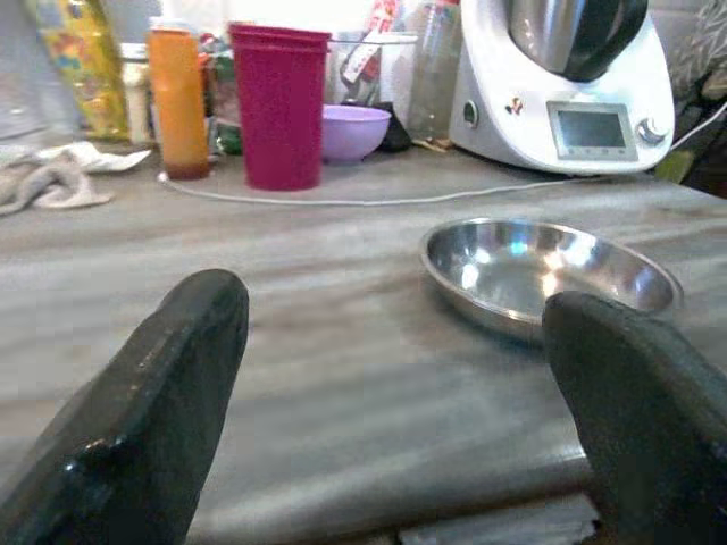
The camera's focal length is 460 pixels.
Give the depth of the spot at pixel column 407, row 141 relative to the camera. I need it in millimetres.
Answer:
714 millimetres.
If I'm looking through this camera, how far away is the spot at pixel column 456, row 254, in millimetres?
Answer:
331 millimetres.
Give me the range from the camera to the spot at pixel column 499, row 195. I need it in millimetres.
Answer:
540 millimetres.
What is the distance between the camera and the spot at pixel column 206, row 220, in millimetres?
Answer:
418 millimetres.
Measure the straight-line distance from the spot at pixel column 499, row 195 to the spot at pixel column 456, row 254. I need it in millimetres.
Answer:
240 millimetres.
